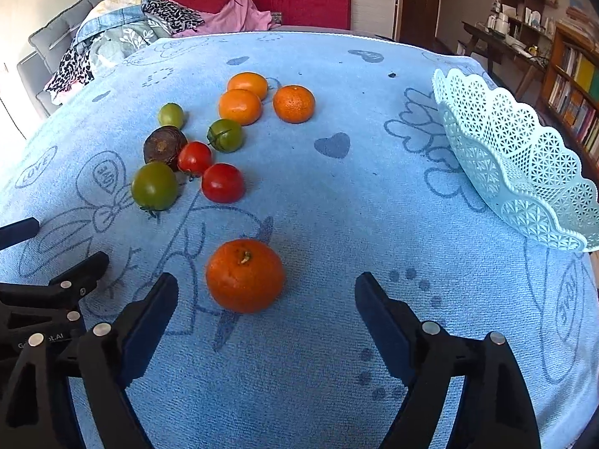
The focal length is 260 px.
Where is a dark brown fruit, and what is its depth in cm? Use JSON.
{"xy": [163, 145], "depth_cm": 19.9}
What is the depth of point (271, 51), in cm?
37.8
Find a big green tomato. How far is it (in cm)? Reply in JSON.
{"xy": [153, 183], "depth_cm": 16.5}
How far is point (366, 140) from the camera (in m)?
0.213
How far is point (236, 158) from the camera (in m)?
0.211
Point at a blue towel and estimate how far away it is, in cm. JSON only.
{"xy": [289, 390], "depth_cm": 10.4}
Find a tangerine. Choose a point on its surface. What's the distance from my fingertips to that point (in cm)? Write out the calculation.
Where the fingertips would meet: at (266, 279), depth ~ 12.9 cm
Tangerine: at (245, 272), depth ~ 11.6 cm
Ahead = object depth - fingertip depth = 11.6 - 12.9 = -1.3 cm
Right of the fingertips ~ -1.0 cm
Down from the fingertips ~ -0.7 cm
Straight-line distance = sqrt(ahead**2 + right**2 + down**2) = sqrt((-1.3)**2 + (-1.0)**2 + (-0.7)**2) = 1.8 cm
